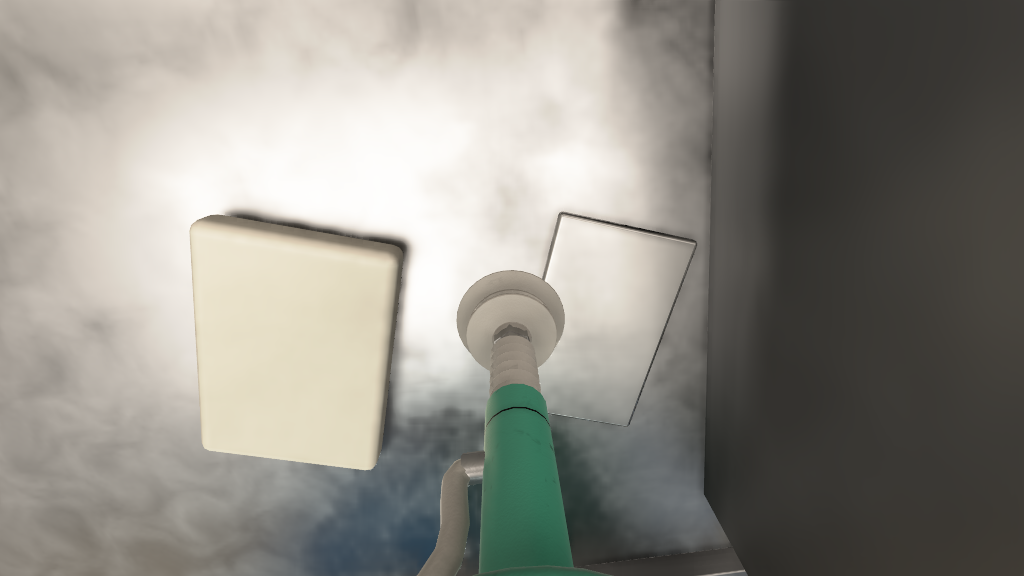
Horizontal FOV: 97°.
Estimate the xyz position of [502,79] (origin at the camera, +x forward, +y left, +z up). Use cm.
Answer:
(28.2, 0.6, 12.9)

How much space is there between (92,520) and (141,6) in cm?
41.8

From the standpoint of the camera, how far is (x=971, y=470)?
148mm

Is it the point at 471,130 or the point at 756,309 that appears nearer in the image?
the point at 756,309

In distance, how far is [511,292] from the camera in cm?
17.7

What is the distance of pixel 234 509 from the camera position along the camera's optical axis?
1.310ft

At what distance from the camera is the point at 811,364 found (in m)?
0.225

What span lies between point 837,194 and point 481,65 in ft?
0.664

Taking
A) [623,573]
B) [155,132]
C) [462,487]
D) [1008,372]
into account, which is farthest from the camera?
[623,573]

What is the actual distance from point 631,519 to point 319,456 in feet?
0.911

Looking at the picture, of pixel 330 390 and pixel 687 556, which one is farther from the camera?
pixel 687 556

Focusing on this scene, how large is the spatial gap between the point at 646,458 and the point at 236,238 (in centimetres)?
35.4

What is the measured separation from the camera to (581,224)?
1.013 feet

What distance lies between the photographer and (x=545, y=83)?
0.932 feet

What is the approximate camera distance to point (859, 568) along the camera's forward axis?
0.210m

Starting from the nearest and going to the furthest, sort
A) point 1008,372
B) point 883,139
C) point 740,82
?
point 1008,372 → point 883,139 → point 740,82

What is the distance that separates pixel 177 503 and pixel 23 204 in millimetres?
261

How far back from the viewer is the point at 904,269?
16.3cm

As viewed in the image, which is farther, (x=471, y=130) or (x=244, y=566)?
(x=244, y=566)

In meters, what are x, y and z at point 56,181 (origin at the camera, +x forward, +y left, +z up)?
(0.296, 0.294, 0.069)

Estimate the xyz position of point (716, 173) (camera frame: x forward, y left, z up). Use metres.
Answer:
(0.298, -0.133, 0.075)

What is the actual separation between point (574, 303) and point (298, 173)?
0.206 metres

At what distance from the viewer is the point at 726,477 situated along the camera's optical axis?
35.1cm
